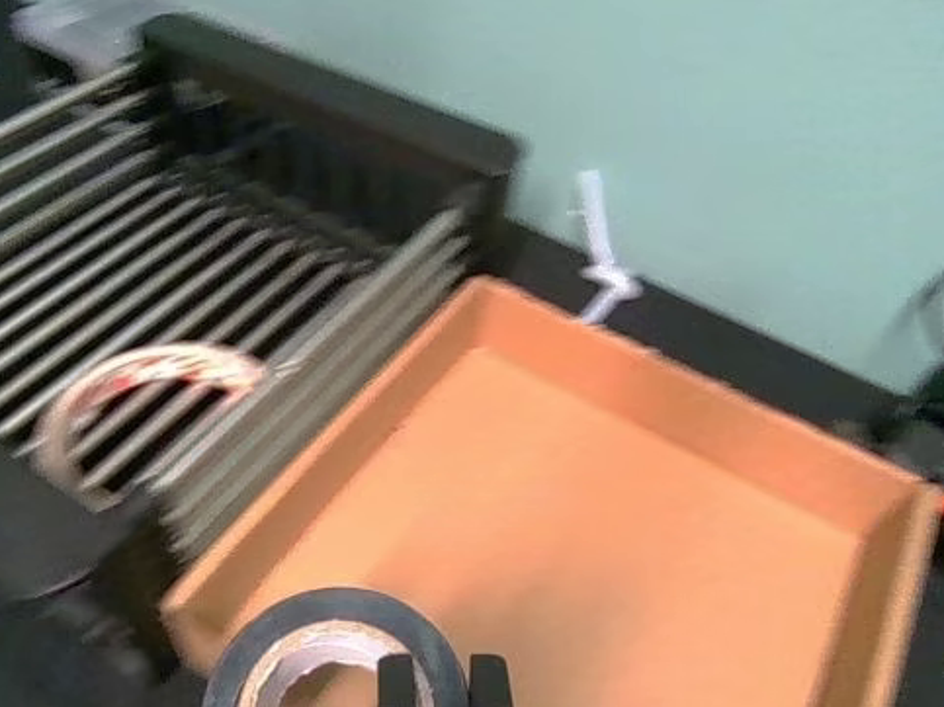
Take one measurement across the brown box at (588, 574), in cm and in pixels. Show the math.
True size ≈ 20.4 cm
Edges: (299, 456), (892, 699)
Apparent size = √((892 − 299)² + (699 − 456)²) = 641 px
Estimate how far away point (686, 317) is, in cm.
39.5
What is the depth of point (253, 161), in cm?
40.5
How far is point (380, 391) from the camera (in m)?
0.299
